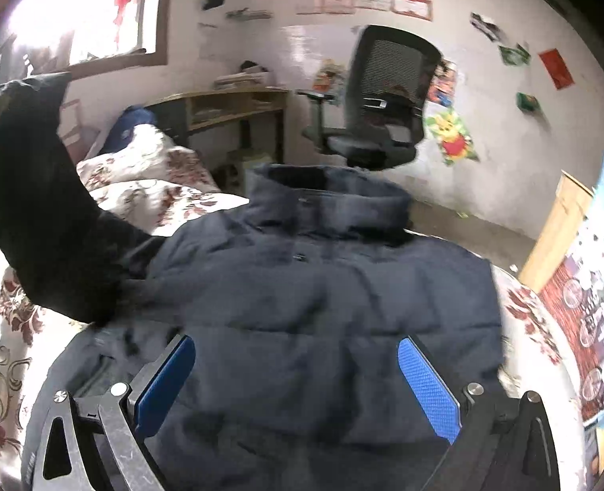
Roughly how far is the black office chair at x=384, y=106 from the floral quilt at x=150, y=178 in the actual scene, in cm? 81.6 cm
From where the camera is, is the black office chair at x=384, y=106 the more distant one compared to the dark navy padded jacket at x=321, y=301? Yes
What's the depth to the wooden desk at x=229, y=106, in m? 0.997 m
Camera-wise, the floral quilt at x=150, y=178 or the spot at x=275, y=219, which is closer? The spot at x=275, y=219
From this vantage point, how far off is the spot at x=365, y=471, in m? 0.125 m
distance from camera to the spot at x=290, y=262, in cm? 31.8 cm
